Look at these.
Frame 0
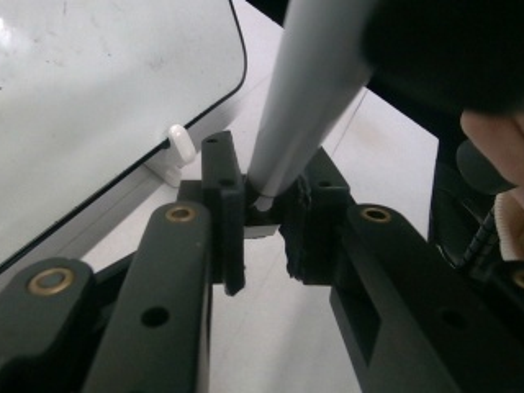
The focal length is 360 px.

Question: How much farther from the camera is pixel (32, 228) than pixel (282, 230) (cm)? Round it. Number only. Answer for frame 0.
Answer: 2

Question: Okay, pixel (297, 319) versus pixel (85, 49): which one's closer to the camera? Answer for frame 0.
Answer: pixel (85, 49)

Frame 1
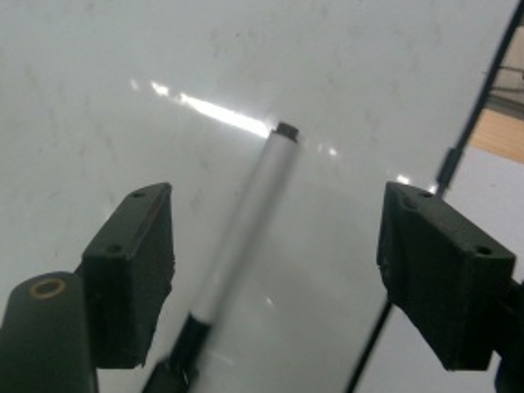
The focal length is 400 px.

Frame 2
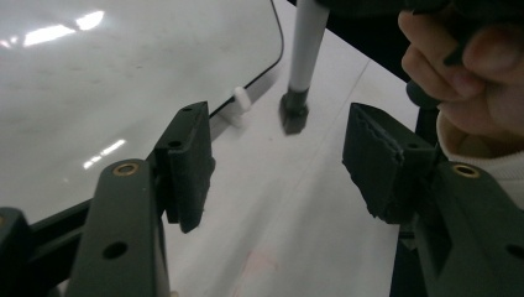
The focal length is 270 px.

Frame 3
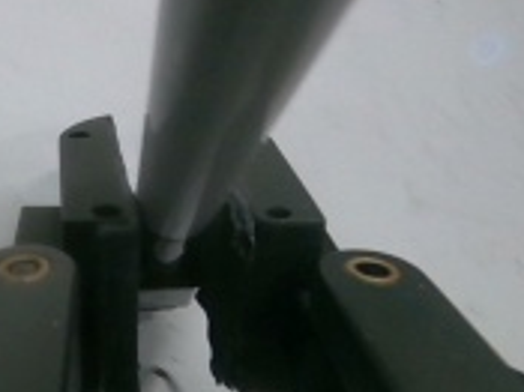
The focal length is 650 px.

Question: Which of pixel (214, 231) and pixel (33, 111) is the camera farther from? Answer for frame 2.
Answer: pixel (214, 231)

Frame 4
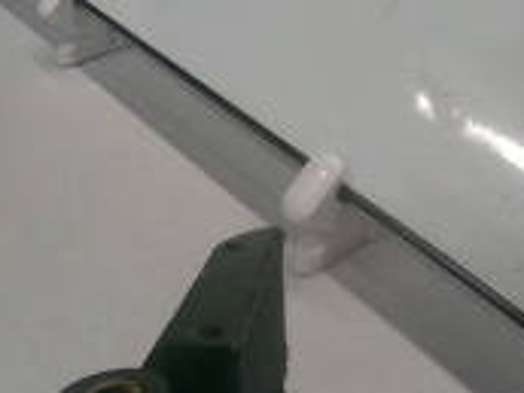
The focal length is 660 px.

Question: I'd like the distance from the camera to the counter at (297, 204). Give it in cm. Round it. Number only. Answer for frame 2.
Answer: 23

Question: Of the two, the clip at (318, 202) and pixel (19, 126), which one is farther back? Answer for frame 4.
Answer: pixel (19, 126)

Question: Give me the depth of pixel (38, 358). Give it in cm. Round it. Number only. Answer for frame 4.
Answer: 20

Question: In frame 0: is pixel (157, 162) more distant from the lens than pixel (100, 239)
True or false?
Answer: True.

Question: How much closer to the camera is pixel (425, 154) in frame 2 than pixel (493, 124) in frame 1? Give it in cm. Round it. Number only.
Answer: 32

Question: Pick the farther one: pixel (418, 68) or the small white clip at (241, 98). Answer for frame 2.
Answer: small white clip at (241, 98)

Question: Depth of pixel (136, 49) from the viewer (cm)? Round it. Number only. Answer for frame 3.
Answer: 14

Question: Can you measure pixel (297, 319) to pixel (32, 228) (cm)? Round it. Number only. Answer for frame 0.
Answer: 14

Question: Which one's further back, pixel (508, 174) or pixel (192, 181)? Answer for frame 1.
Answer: pixel (508, 174)

